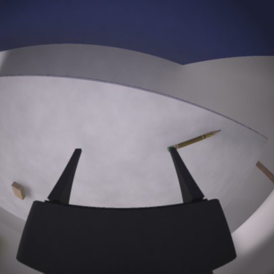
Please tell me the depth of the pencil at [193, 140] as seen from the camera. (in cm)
18.5 cm
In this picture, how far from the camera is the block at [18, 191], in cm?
20.4 cm
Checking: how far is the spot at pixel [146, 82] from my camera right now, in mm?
870 mm
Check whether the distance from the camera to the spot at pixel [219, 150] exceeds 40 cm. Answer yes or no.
no
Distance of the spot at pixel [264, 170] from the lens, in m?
0.789 m
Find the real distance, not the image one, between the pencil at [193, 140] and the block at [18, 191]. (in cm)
39.2 cm
